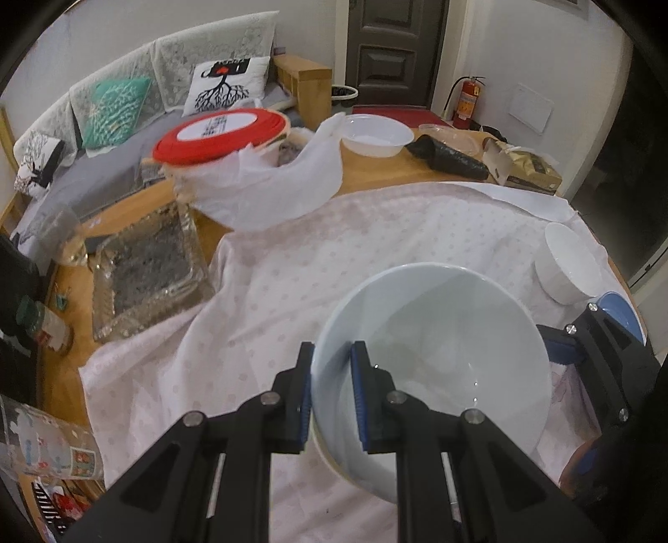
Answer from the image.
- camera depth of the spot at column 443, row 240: 290 millimetres.
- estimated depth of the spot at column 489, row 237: 300 millimetres.
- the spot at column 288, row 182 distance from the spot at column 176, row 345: 189 millimetres.
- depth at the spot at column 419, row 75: 1494 millimetres.
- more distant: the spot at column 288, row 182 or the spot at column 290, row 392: The spot at column 288, row 182.
